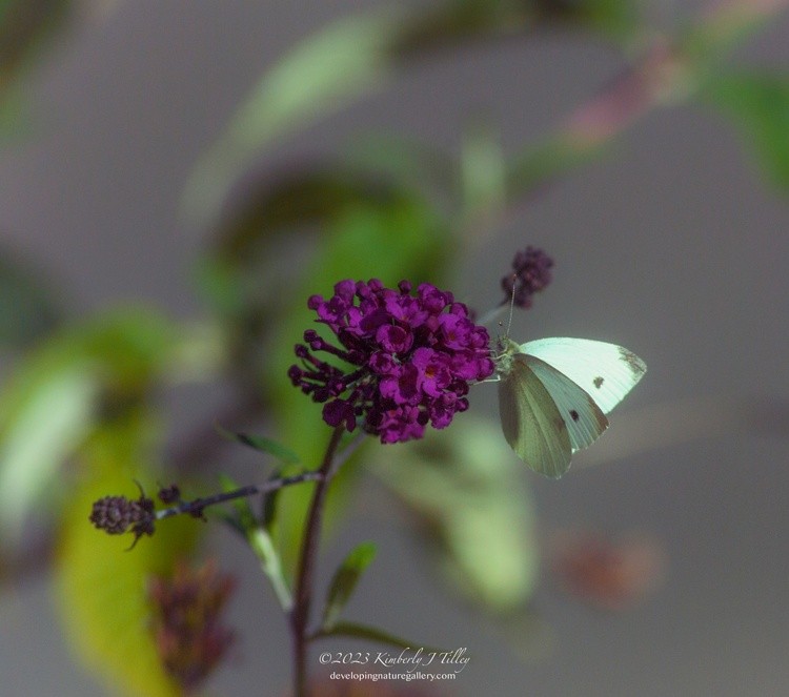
depth of the spot at pixel (381, 381) ... 244 mm.
the cabbage white butterfly camera range ... 267 mm.
the spot at pixel (594, 424) z distance from camera ... 261 mm.
the spot at pixel (356, 294) distance to camera ... 252 mm.
camera-to-spot at pixel (399, 390) distance ... 244 mm.
